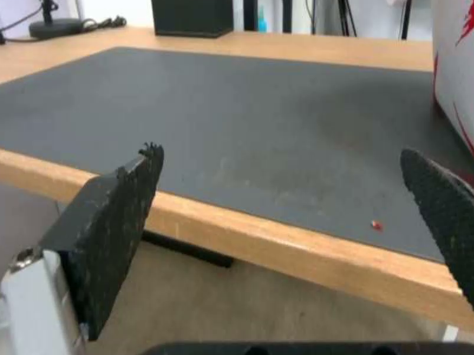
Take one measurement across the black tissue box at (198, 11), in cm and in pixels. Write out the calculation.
Physical size: about 22.8 cm
Edges: (153, 13), (232, 11)
Size in pixels = sqrt((232 - 153)^2 + (13 - 11)^2) = 79 px
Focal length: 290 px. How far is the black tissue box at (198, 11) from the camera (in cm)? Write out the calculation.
Distance = focal length * physical size / size in pixels = 290 * 22.8 / 79 = 83.7 cm
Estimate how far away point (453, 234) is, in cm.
9.6
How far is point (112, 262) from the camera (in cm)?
8.6
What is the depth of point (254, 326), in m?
1.053
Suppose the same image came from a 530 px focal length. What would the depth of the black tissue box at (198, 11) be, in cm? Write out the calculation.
Distance = focal length * physical size / size in pixels = 530 * 22.8 / 79 = 153.0 cm
